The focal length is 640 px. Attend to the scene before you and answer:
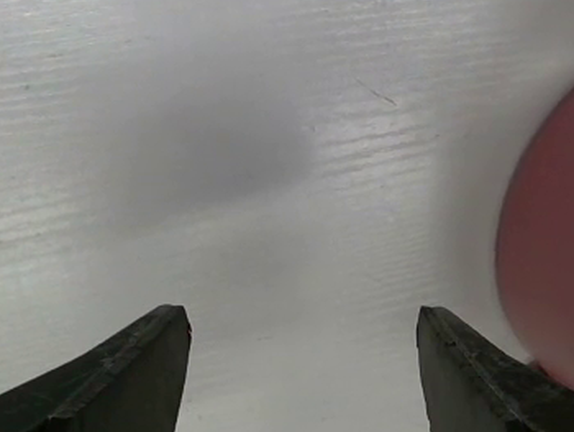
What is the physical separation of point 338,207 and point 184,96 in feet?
0.19

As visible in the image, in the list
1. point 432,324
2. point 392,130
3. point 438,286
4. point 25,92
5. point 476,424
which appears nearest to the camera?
point 476,424

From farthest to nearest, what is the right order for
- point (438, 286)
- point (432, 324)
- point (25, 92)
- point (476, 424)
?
point (438, 286)
point (25, 92)
point (432, 324)
point (476, 424)

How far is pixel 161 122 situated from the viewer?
184 millimetres

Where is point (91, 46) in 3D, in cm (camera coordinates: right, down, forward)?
(-5.1, -4.4, 17.4)

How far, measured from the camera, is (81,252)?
19.5cm

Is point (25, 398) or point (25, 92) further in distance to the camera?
point (25, 92)

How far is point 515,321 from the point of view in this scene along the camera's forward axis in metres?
0.22

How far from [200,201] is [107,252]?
0.106 feet

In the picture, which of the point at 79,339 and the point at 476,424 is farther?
the point at 79,339

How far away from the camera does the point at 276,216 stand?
20.2 centimetres

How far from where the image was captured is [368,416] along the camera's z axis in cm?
23.9

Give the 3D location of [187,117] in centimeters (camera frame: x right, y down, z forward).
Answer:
(-2.8, -2.8, 18.5)

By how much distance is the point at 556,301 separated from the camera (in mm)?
184

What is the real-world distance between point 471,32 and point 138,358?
5.41 inches

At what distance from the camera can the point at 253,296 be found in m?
0.21

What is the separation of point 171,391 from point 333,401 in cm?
11.3

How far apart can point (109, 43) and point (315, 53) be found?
56 mm

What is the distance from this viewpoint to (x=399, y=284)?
21.9 centimetres

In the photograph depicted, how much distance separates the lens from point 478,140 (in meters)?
0.20

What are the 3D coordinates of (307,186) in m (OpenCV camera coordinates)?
(0.007, -0.009, 0.200)
